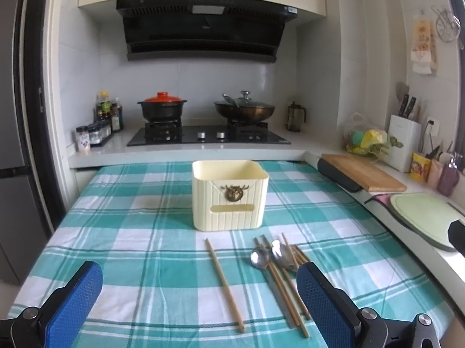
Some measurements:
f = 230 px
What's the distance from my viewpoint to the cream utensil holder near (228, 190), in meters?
approximately 0.471 m
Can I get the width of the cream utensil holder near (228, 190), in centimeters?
approximately 15.8 cm
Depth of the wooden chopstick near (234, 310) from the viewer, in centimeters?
approximately 32.5 cm
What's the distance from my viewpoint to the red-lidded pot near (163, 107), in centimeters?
approximately 103.5 cm
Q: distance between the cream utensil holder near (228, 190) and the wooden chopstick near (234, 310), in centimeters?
approximately 23.8 cm
